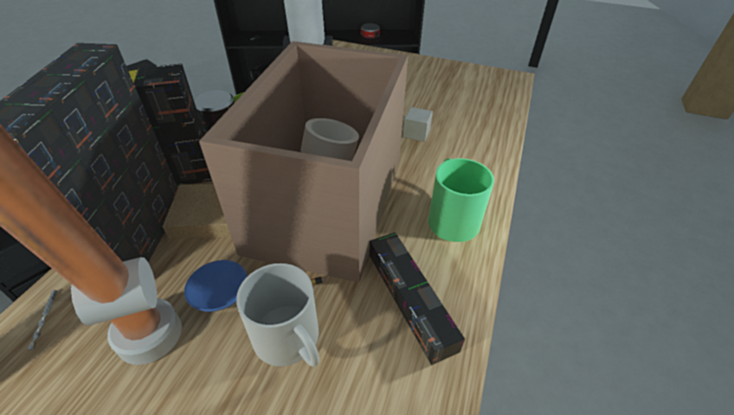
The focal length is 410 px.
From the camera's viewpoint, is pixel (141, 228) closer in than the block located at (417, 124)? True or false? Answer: true
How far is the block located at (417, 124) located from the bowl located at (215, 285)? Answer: approx. 19.6in
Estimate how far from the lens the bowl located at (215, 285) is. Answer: approx. 24.0in
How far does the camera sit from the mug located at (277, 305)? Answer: approx. 22.8in
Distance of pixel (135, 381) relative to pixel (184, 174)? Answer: approx. 14.6in
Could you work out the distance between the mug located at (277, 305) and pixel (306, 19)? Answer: approx. 19.2in
